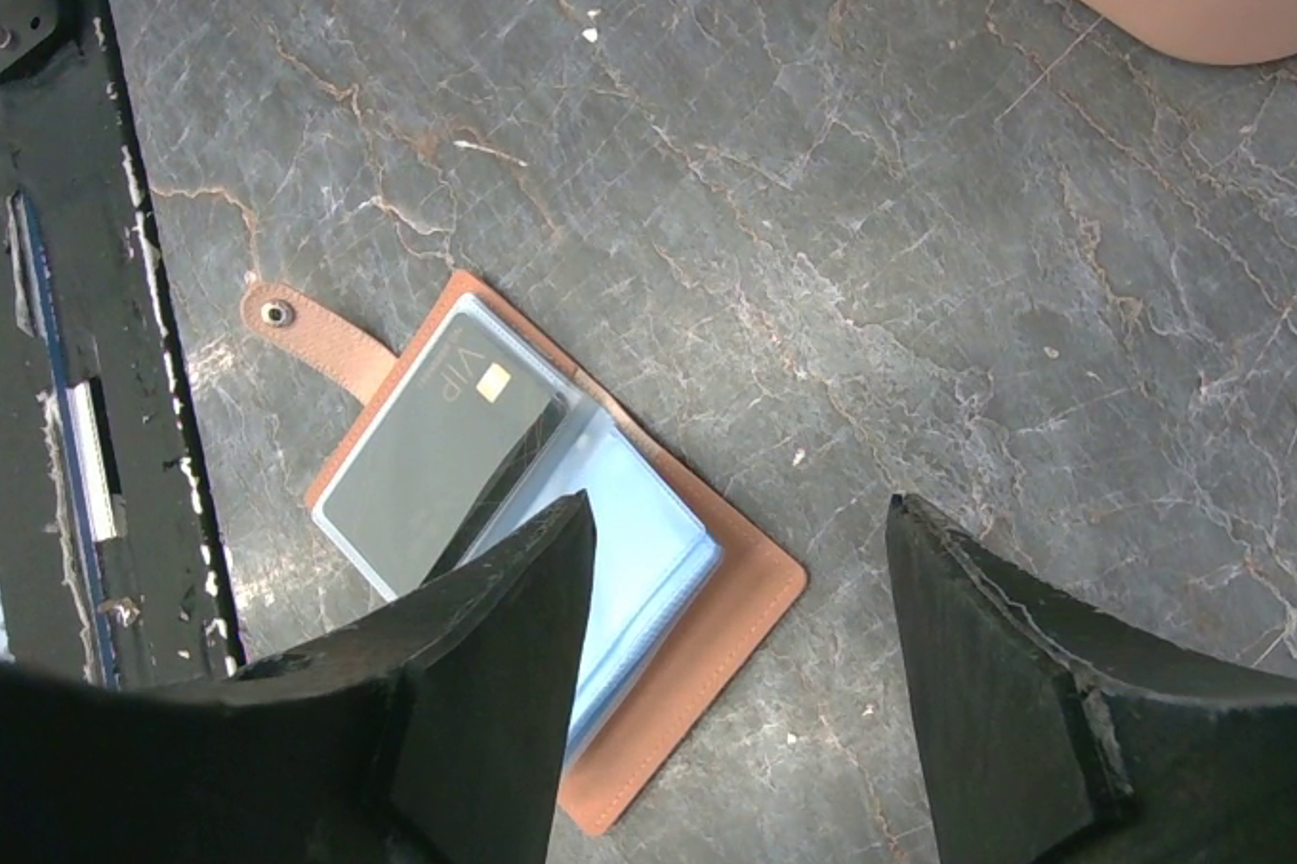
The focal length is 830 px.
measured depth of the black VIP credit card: 26.4cm
